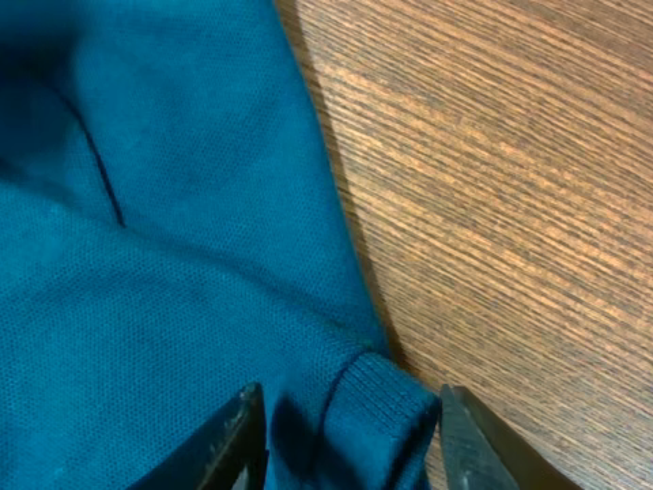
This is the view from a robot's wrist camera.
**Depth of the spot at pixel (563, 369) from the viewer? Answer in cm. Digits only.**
10.8

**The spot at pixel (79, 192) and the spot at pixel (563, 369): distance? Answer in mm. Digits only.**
145

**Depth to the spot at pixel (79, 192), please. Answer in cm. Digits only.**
13.6

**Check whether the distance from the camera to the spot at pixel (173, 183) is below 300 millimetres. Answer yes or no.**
Yes

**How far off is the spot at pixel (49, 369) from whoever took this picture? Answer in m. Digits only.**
0.127

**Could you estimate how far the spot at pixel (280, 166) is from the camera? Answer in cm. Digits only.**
12.5

